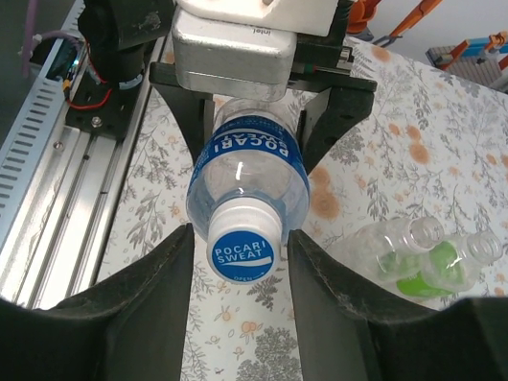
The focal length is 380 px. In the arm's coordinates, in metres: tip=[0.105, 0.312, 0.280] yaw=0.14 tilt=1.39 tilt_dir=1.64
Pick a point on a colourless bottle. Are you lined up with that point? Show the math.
Colourless bottle: at (388, 242)
Spot straight below the gripper: (240, 237)
Offset right in the image ≈ 0.195 m
Offset up in the image ≈ 0.074 m
Image right, in the arm's axes = (cos(yaw), sin(yaw)) = (cos(0.14), sin(0.14)) = (0.990, 0.140)
Image up, in the arm's axes = (-sin(yaw), cos(yaw)) = (-0.140, 0.990)
Move = offset right × image right + offset up × image up = 0.195 × (0.990, 0.140) + 0.074 × (-0.140, 0.990) = (0.183, 0.101) m
Goal = tip + move = (0.105, 0.312) + (0.183, 0.101) = (0.288, 0.413) m
Distance to move = √(0.183² + 0.101²) = 0.209 m
Lined up (within 0.02 m)? 0.209 ≥ 0.02, so no
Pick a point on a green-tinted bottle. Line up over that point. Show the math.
Green-tinted bottle: at (444, 266)
Spot straight below the gripper: (240, 237)
Offset right in the image ≈ 0.261 m
Offset up in the image ≈ 0.058 m, ignoring height (the point only appears below the landing spot because of the viewpoint)
Image right, in the arm's axes = (cos(yaw), sin(yaw)) = (cos(0.14), sin(0.14)) = (0.990, 0.140)
Image up, in the arm's axes = (-sin(yaw), cos(yaw)) = (-0.140, 0.990)
Move = offset right × image right + offset up × image up = 0.261 × (0.990, 0.140) + 0.058 × (-0.140, 0.990) = (0.250, 0.094) m
Goal = tip + move = (0.105, 0.312) + (0.250, 0.094) = (0.355, 0.406) m
Distance to move = √(0.250² + 0.094²) = 0.267 m
Lined up already (within 0.02 m)? 0.267 ≥ 0.02, so no
